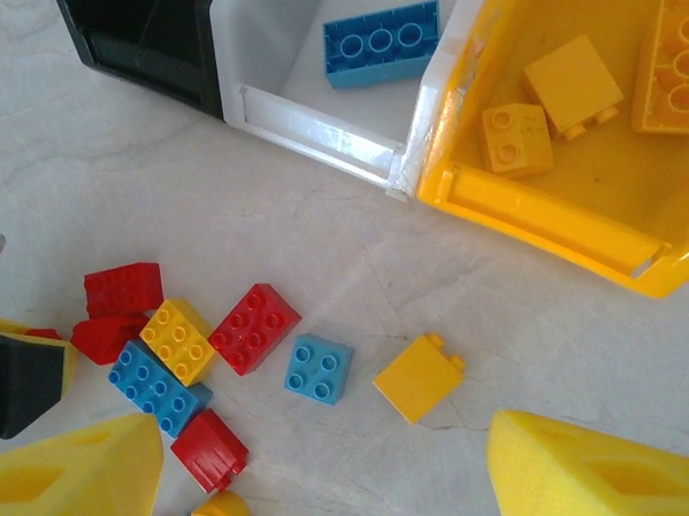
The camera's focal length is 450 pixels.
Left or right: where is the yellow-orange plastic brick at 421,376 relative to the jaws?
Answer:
right
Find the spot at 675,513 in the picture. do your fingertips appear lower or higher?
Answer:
higher
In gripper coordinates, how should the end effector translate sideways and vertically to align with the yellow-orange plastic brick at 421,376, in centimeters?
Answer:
right 5; down 9
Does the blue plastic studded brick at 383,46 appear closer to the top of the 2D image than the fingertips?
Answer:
yes
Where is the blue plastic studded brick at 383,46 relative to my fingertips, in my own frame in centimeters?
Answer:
right 4; up 7; forward 22
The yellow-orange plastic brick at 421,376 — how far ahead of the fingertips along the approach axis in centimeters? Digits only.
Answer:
12
